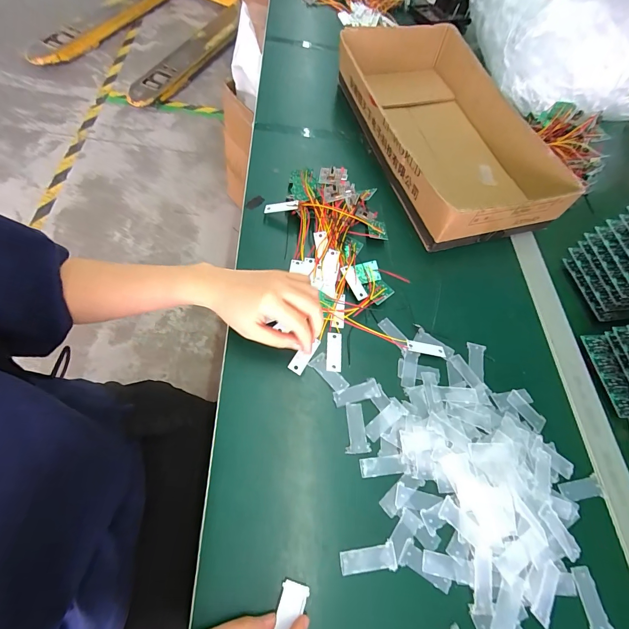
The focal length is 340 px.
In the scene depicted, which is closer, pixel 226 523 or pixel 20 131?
pixel 226 523

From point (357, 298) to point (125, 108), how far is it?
1977 millimetres

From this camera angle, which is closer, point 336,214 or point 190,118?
point 336,214

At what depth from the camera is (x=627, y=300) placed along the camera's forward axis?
42.6 centimetres

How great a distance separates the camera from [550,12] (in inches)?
22.08

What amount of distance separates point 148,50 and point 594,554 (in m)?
2.85

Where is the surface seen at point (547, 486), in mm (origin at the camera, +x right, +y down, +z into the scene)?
(230, 170, 331)

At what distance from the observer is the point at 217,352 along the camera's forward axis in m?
1.15

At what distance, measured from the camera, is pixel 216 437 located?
0.32m

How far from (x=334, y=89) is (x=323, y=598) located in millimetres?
763

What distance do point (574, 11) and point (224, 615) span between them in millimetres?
911

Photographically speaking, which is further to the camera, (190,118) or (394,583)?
(190,118)

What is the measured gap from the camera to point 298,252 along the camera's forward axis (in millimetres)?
435

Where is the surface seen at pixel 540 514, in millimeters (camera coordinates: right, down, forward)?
(213, 188, 316)

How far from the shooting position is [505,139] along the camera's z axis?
1.741 ft

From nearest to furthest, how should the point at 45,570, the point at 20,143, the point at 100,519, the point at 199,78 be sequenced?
the point at 45,570
the point at 100,519
the point at 20,143
the point at 199,78

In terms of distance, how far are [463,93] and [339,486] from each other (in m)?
0.66

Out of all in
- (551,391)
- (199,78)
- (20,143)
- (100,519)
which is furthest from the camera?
(199,78)

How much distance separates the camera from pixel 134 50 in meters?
2.02

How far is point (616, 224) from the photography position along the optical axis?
1.438 feet

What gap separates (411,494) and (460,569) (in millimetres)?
67

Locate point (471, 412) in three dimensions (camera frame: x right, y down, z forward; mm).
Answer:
(166, 104, 355)

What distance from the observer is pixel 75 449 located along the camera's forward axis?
12.48 inches
